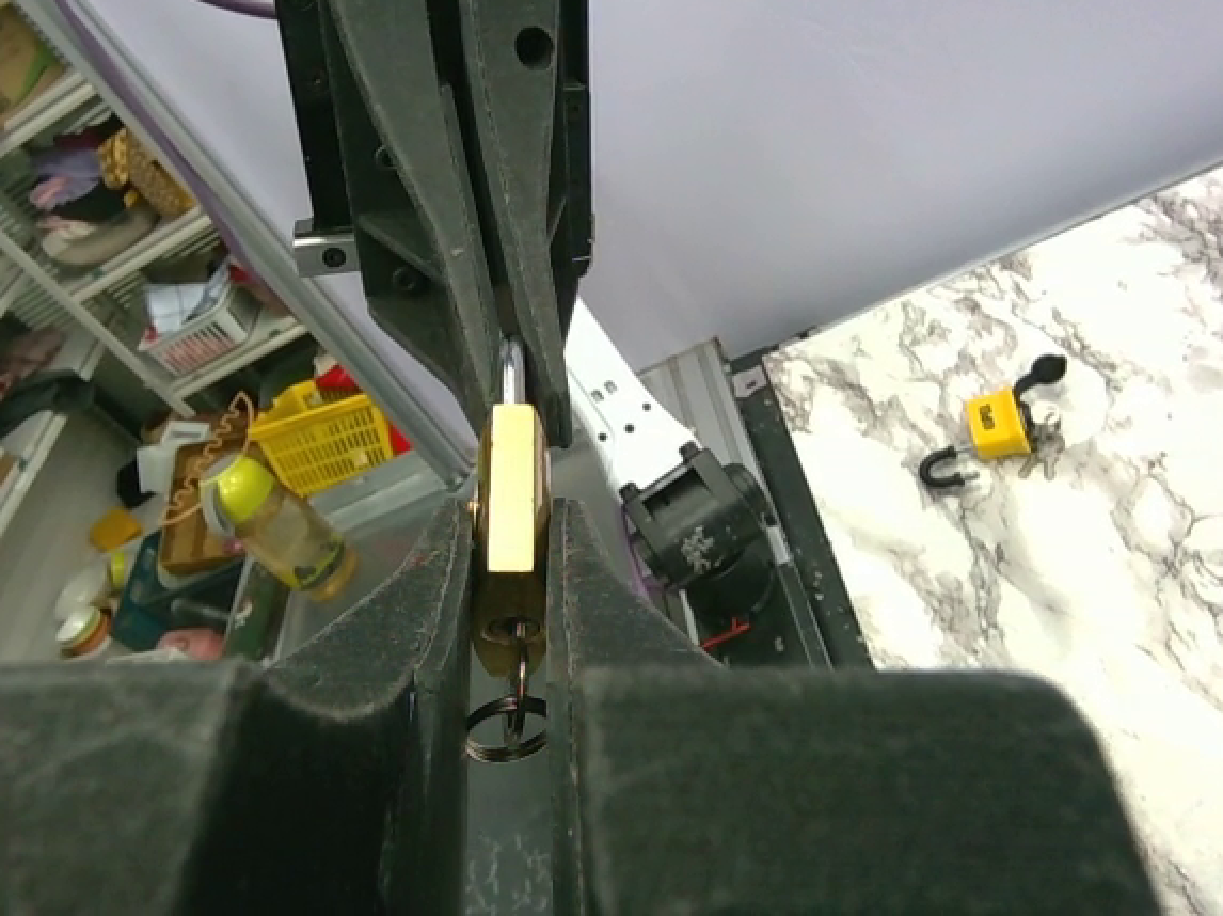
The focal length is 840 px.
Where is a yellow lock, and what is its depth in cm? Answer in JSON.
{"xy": [999, 434], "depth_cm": 58.0}
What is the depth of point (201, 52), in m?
0.615
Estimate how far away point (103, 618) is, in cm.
217.8
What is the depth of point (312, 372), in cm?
258.1
